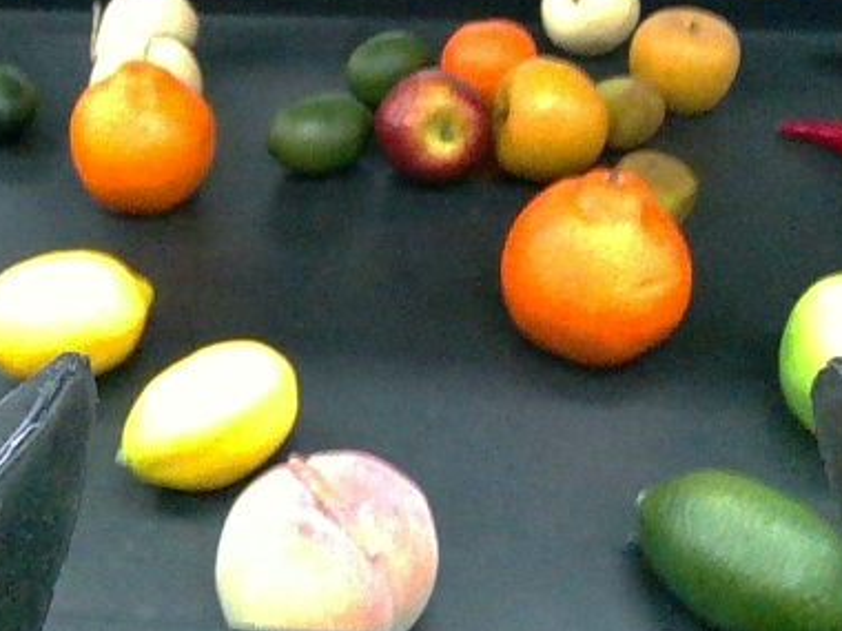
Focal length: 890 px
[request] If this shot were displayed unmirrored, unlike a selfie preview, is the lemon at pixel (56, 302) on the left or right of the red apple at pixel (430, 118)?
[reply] left
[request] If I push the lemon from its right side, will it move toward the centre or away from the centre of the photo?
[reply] away from the centre
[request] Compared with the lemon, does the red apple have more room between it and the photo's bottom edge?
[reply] yes
